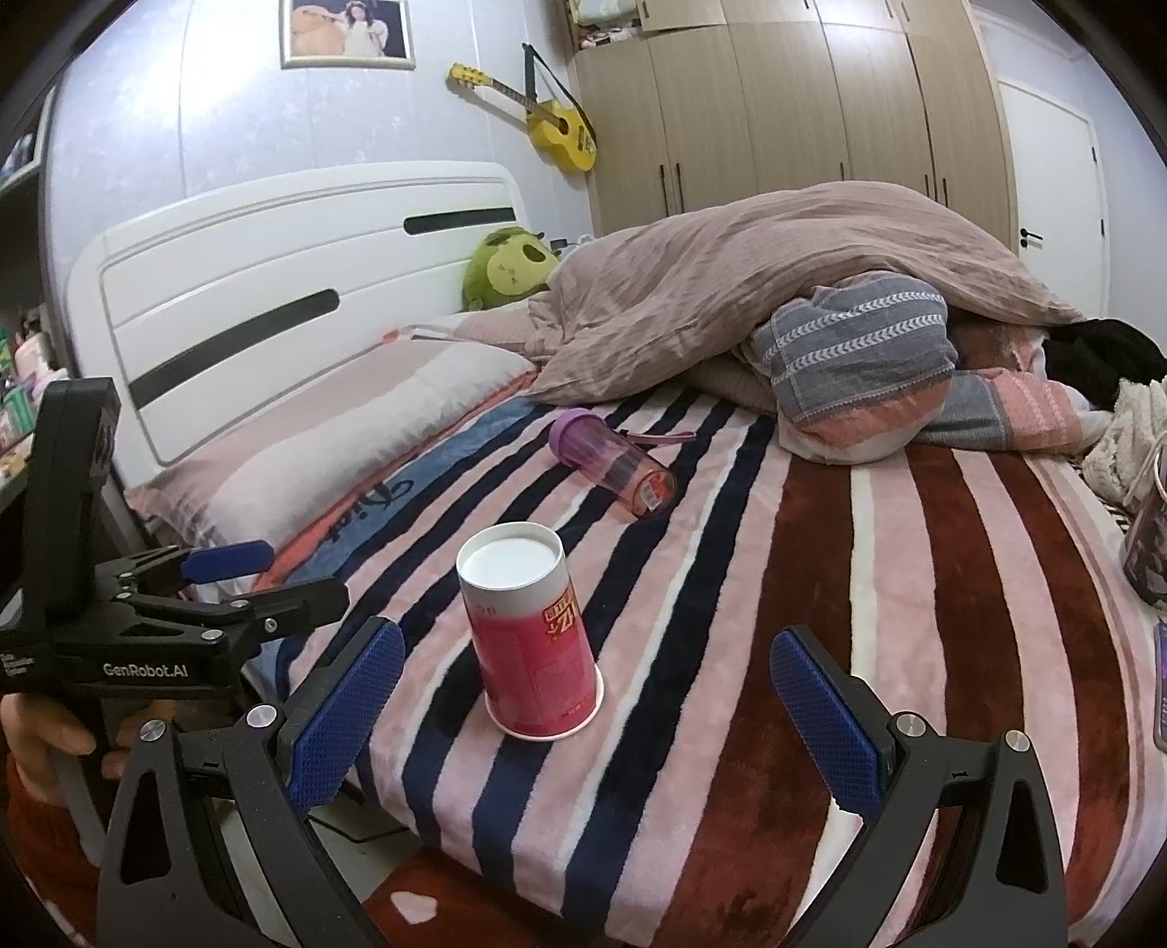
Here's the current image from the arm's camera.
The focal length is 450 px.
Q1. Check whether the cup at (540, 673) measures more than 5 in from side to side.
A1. nope

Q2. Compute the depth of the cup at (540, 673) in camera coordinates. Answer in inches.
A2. 9.1 in from the camera.

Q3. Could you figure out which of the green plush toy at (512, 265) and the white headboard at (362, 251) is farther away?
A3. The green plush toy is further away.

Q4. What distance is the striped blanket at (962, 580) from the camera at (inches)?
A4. Roughly 10.7 in from the viewpoint.

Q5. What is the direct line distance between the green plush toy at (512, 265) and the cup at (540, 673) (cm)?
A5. My estimate is 122.6 cm.

